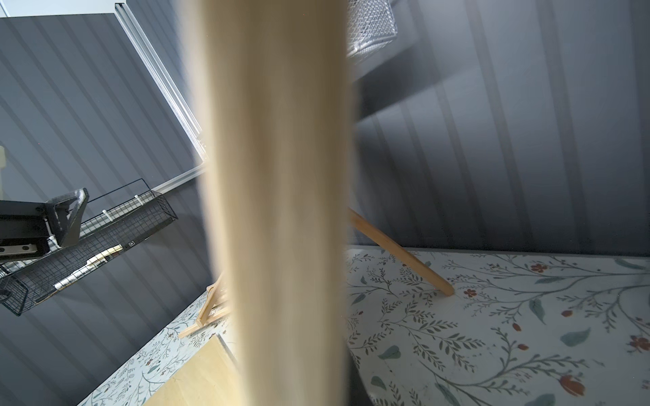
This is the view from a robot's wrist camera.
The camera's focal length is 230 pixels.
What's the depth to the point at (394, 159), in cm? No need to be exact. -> 43
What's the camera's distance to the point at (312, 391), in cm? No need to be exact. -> 6
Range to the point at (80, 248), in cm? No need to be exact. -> 66
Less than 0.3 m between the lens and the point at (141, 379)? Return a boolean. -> False
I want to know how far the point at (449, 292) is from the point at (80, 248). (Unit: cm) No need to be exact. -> 94
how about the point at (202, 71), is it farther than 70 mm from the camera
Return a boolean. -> False
